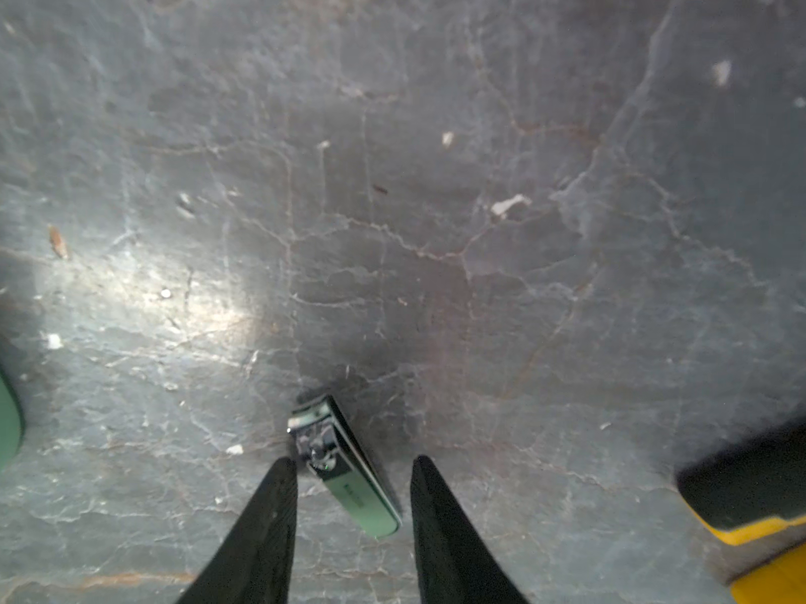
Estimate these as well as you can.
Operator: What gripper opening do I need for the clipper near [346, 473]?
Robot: approx. 13 millimetres
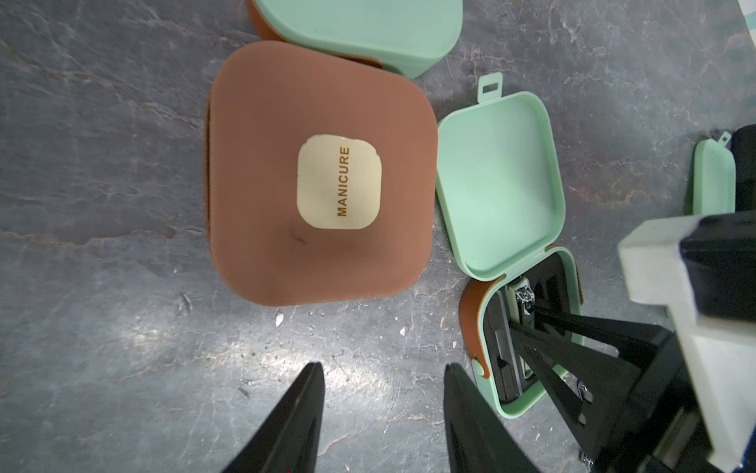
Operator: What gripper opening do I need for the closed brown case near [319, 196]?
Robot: approx. 105 millimetres
